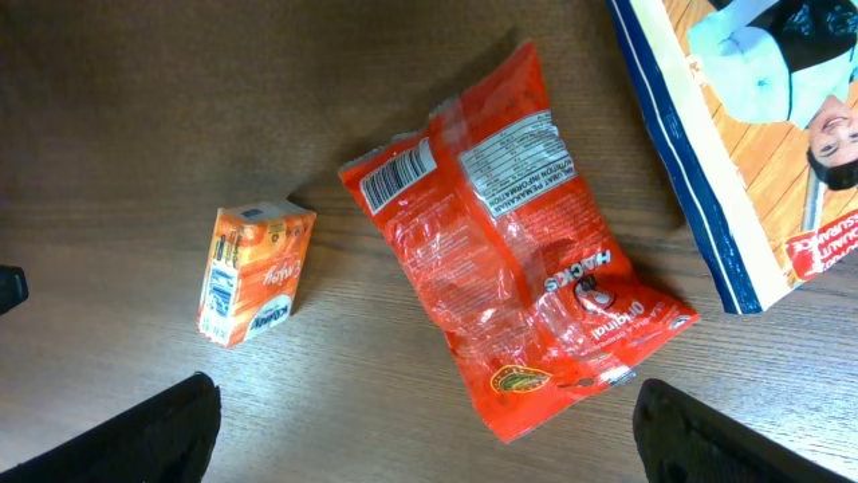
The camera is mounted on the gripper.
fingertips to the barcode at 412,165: 0.7 centimeters left, 2.0 centimeters up, 12.0 centimeters forward
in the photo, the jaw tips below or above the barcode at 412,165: below
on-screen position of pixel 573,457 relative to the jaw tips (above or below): below
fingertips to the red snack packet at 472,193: 1.9 centimeters right, 1.3 centimeters up, 10.3 centimeters forward
